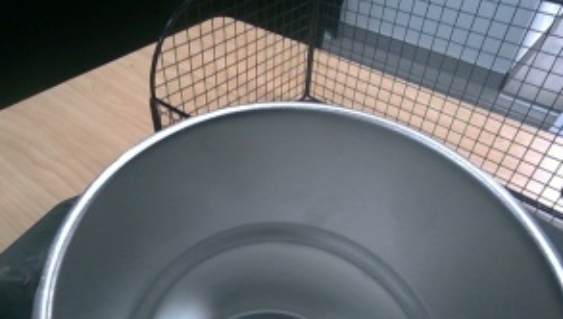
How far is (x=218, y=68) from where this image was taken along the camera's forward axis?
0.562 metres

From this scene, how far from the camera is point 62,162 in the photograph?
1.333 feet

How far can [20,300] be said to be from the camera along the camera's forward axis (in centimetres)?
5.7

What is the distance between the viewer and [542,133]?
0.465m

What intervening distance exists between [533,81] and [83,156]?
190.9 cm

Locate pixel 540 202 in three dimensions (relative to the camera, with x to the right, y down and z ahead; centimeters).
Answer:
(22.4, 3.8, 38.0)

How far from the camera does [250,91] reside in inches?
20.26

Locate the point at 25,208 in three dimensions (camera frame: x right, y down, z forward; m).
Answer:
(-0.231, 0.044, 0.356)

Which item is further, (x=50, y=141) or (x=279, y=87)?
(x=279, y=87)

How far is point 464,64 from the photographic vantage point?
5.855 feet

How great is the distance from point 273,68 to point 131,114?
7.62 inches

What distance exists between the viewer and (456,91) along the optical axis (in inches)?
70.29

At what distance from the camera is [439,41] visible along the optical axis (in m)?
1.820

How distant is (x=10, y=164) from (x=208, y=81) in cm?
24.7

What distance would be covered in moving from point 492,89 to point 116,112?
5.458 feet

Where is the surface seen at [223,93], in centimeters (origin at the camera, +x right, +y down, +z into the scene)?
(-7.1, -8.0, 51.3)

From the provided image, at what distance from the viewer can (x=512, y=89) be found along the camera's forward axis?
1767 millimetres

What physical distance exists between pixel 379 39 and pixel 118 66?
61.54 inches

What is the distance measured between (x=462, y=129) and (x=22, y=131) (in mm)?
482
